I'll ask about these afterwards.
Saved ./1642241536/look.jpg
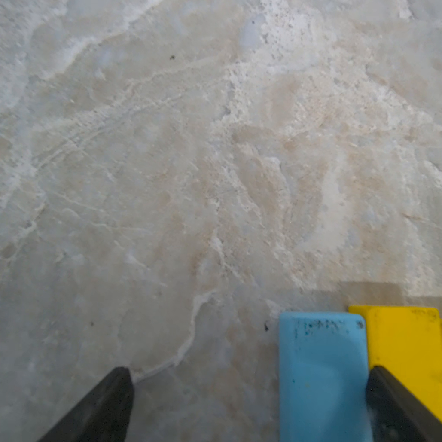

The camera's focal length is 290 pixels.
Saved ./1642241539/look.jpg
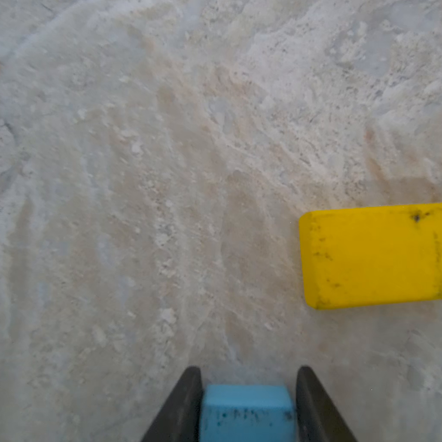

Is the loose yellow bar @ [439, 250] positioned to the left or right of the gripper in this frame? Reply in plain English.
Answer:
Right.
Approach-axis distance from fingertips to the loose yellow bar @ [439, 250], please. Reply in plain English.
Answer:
1.8cm in the pointing direction.
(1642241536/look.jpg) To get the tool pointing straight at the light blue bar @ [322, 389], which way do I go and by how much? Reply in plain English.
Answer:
The move is 2.4cm to the right and 0.5cm down.
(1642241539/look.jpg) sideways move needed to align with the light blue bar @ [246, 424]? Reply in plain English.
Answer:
0.1cm to the left.
